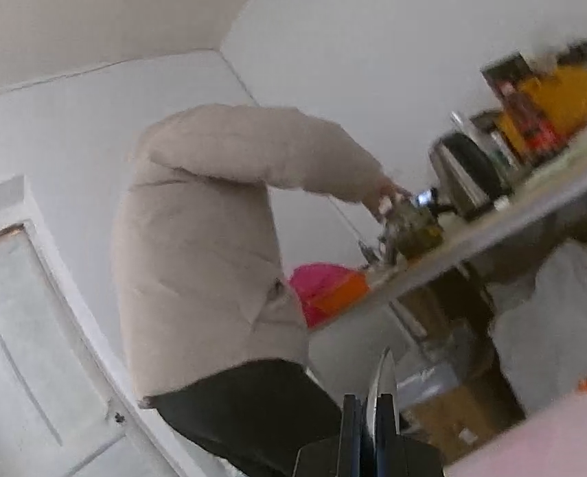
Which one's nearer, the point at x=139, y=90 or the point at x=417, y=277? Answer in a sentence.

It's the point at x=417, y=277.

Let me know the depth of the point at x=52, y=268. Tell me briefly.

Looks like 1.72 m.

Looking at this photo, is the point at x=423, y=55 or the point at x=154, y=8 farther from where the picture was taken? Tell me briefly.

Looks like the point at x=154, y=8.

